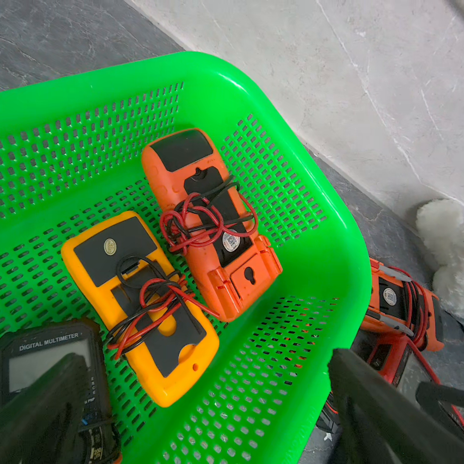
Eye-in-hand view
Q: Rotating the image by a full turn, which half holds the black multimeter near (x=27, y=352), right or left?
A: left
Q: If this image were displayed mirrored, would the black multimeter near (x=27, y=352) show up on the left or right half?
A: right
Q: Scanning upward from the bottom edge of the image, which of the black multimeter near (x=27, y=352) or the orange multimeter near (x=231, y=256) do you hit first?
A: the black multimeter
